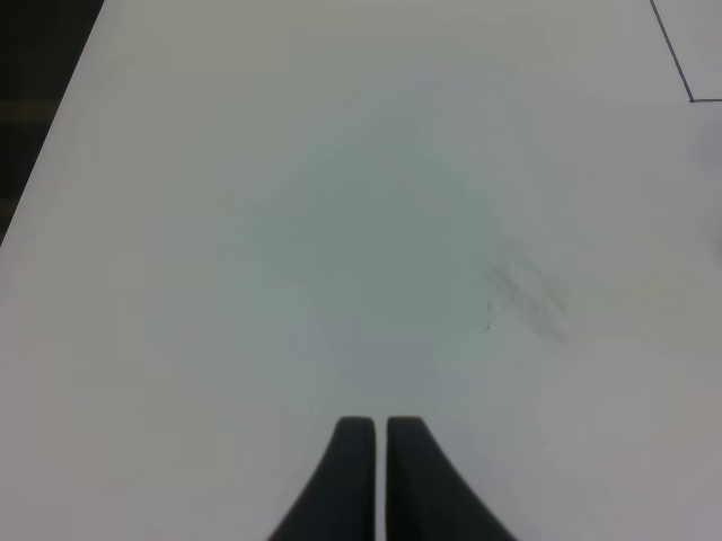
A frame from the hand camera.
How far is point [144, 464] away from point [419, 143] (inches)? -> roughly 10.9 in
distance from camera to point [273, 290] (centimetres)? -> Maybe 42.4 cm.
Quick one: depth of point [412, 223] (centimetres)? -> Its depth is about 44.9 cm.
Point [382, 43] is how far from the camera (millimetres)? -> Looks like 559 mm.
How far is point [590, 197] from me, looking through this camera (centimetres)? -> I'd estimate 45.2 cm.
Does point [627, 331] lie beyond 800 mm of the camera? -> No
